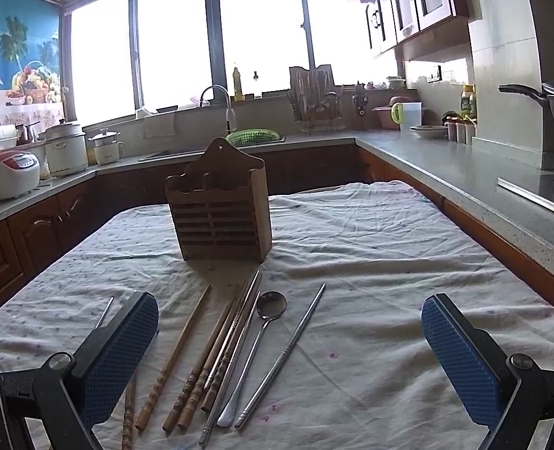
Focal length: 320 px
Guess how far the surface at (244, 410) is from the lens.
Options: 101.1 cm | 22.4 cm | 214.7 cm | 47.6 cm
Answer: 22.4 cm
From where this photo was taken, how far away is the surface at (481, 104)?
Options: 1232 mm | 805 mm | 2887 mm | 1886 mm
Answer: 805 mm
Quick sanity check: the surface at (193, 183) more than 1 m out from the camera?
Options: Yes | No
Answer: No
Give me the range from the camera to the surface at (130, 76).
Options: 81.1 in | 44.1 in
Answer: 81.1 in
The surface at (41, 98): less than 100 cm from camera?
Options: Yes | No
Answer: No
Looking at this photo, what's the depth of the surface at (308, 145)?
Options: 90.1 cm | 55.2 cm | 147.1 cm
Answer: 147.1 cm
